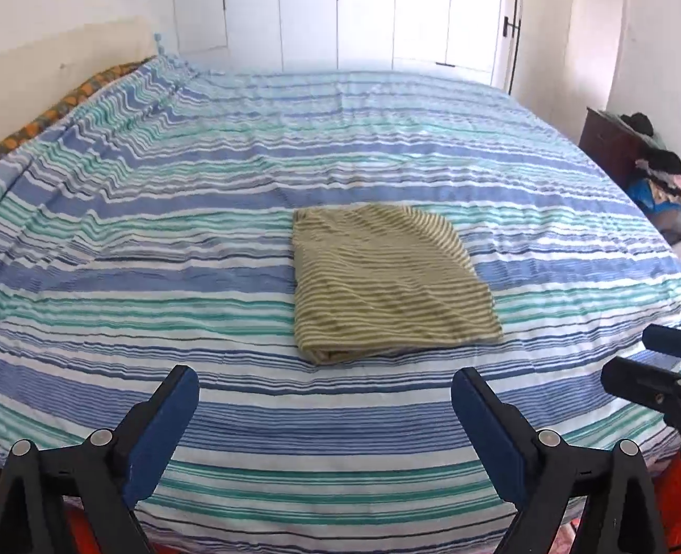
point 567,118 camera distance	228.6 cm
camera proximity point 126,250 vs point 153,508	point 153,508
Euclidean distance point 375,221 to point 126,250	43.1 cm
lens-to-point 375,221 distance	52.4 cm
